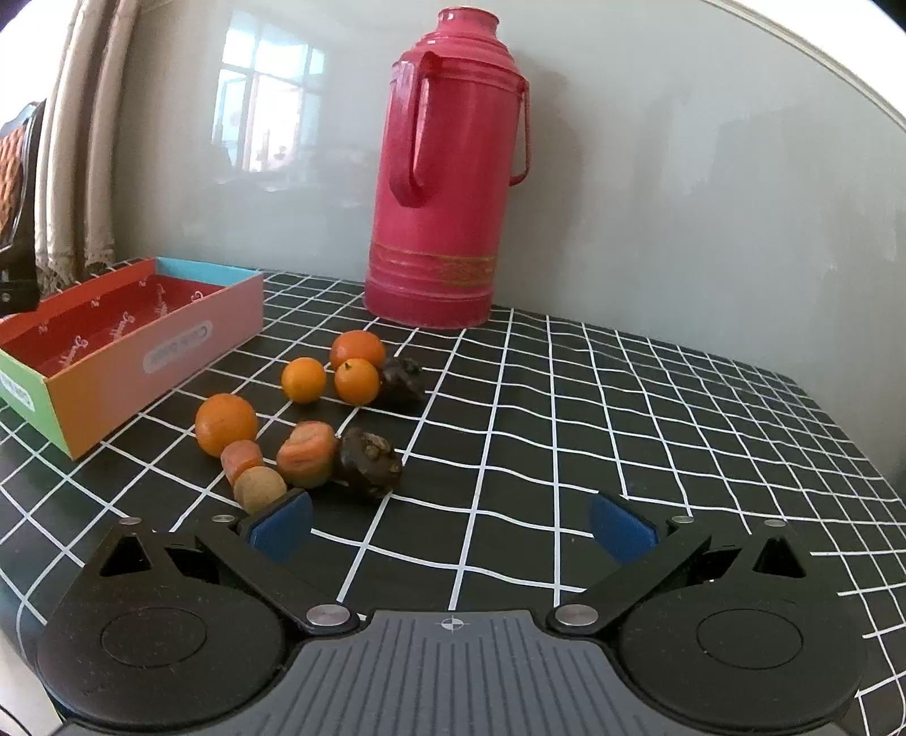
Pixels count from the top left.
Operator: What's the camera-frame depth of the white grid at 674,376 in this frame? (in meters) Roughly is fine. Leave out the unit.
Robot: 0.43
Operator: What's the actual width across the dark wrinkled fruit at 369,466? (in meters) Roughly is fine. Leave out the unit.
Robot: 0.03
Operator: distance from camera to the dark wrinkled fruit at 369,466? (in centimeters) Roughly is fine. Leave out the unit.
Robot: 20
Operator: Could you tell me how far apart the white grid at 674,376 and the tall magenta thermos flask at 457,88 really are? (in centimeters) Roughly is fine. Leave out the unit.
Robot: 38
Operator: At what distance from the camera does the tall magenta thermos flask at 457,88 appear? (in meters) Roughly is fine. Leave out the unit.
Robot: 0.32
